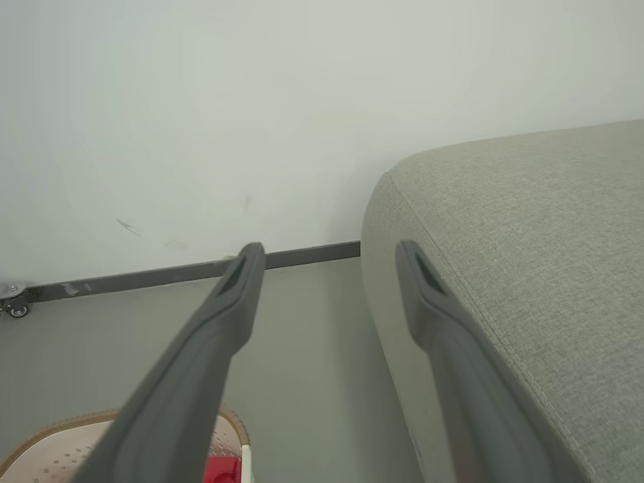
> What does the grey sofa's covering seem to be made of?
Woven fabric
> the surface at [284, 445] or the seat located at [587, 267] nearer to camera
seat located at [587, 267]
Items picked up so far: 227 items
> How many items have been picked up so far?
So far, 227 items have been picked up.
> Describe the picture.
Two grey gripper fingers reach over a grey floor, with a grey upholstered piece on the right, a pale basket holding something red at the lower left, and a white wall behind.
> Less than 0.9 m between the lens and the basket located at [83, 435]? True or false?
True
> Which is closest to the camera between the surface at [599, 277] and the surface at [99, 344]?
surface at [599, 277]
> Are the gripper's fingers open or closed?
The gripper's fingers are open.
